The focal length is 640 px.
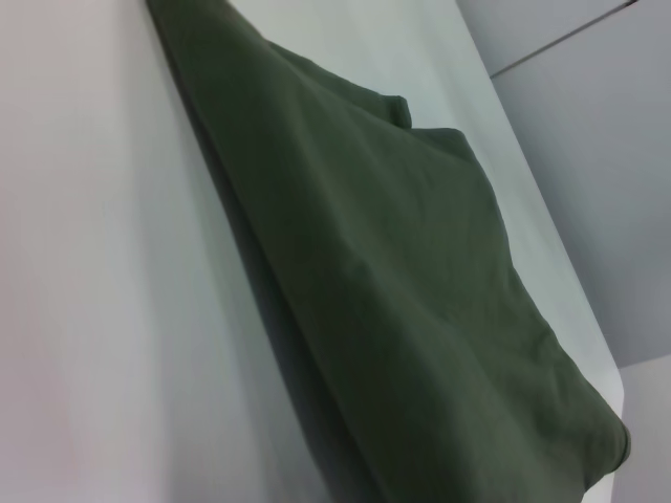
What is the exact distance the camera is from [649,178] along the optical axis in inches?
29.46

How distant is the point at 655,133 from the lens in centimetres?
73.6

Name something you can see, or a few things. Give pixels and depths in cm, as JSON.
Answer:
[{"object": "table", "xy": [94, 262], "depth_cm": 18.2}]

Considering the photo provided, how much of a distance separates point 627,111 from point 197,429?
2.334ft

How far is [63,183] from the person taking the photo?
0.602ft

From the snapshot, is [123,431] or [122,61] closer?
[123,431]

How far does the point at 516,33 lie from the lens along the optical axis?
78.1 cm

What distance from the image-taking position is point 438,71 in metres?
0.562

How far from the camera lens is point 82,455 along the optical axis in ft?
0.511

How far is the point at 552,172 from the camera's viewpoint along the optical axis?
794 mm

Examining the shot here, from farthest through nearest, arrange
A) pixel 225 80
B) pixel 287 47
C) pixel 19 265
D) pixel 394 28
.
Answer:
pixel 394 28
pixel 287 47
pixel 225 80
pixel 19 265

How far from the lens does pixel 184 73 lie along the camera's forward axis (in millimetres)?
246

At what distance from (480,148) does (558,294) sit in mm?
164

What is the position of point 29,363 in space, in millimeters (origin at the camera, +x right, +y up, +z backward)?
(-72, -26, -156)

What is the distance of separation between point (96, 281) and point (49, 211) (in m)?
0.023

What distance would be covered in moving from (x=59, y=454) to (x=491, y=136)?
566 mm

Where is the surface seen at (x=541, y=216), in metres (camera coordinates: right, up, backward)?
(0.232, 0.043, -0.700)

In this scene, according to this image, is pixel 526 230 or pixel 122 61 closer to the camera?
pixel 122 61
